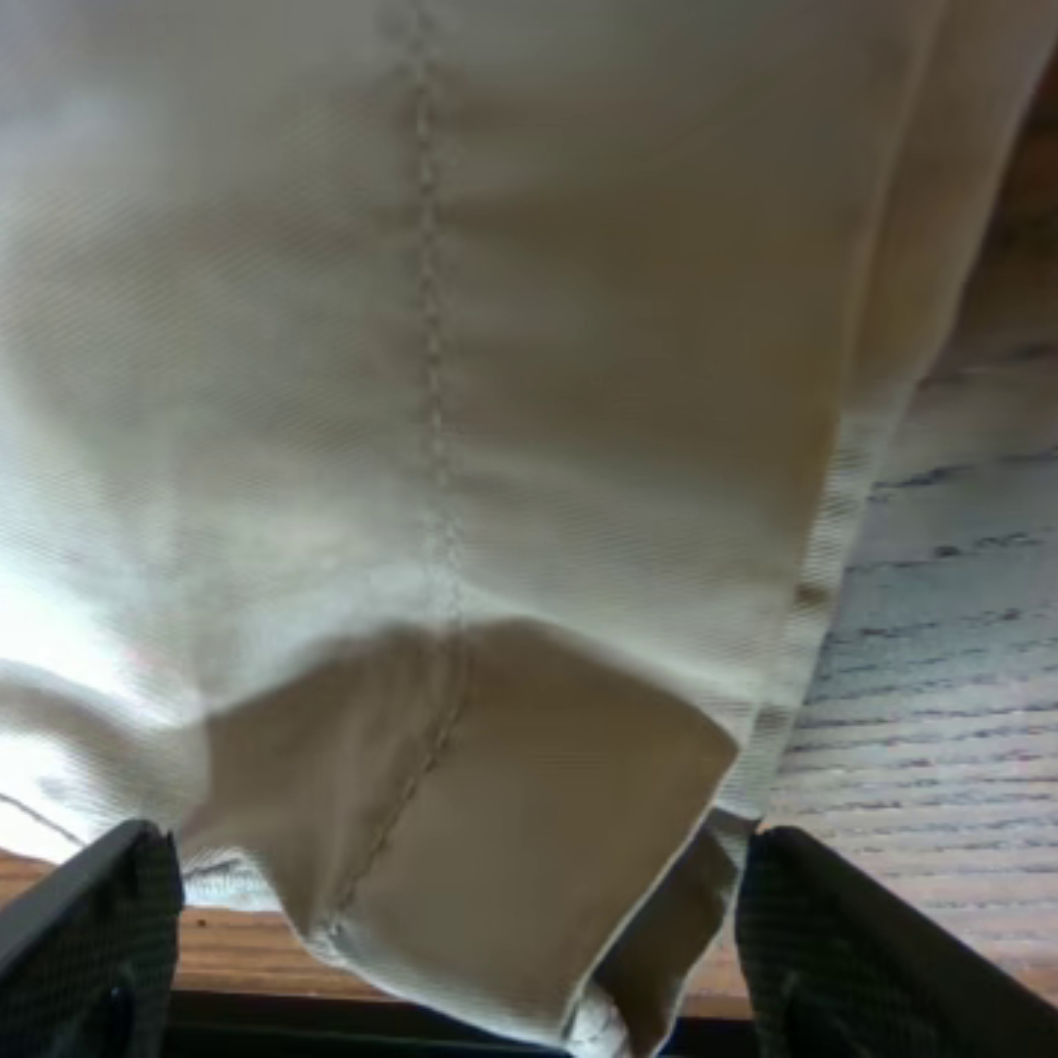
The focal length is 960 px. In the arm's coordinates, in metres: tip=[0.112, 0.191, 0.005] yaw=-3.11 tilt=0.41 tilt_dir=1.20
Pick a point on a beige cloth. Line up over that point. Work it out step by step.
Beige cloth: at (213, 392)
Spot straight below the gripper: (453, 875)
Offset right in the picture ~ -0.023 m
Offset up in the picture ~ 0.044 m
Picture right, in the arm's axes = (cos(yaw), sin(yaw)) = (cos(-3.11), sin(-3.11)) = (-1.000, -0.032)
Picture up, in the arm's axes = (-sin(yaw), cos(yaw)) = (0.032, -1.000)
Move = offset right * picture right + offset up * picture up = -0.023 * (-1.000, -0.032) + 0.044 * (0.032, -1.000) = (0.024, -0.043) m
Target = tip + move = (0.112, 0.191) + (0.024, -0.043) = (0.136, 0.148) m
Length of the move = sqrt(0.024**2 + (-0.043)**2) = 0.049 m
Already lined up (within 0.02 m)? 0.049 >= 0.02, so no
